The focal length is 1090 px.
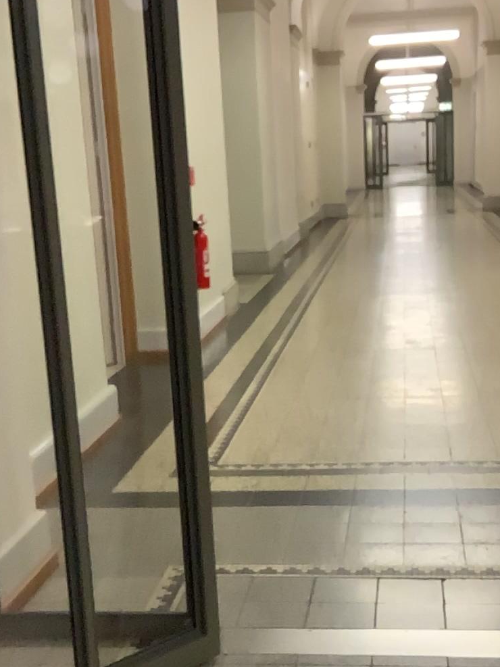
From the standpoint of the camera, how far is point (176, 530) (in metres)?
3.72

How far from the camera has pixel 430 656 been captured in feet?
9.26

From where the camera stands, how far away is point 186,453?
284 cm

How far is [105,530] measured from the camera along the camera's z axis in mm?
3910

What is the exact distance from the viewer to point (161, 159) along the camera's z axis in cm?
270

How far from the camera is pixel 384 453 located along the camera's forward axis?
184 inches

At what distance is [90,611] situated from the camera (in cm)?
303

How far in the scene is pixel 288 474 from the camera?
445 cm

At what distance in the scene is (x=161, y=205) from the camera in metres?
2.72
